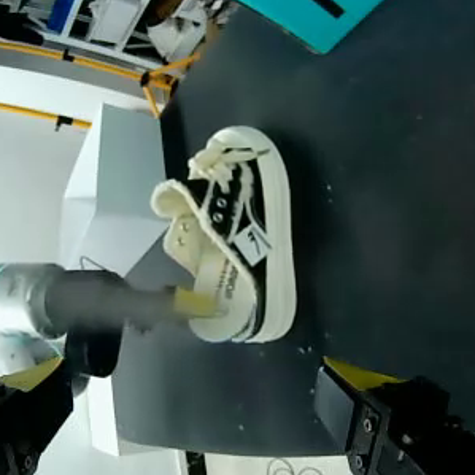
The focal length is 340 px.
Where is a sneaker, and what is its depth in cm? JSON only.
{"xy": [231, 229], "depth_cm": 32.0}
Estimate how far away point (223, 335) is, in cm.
30.9
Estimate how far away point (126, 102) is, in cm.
231.2
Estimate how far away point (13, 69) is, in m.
1.81
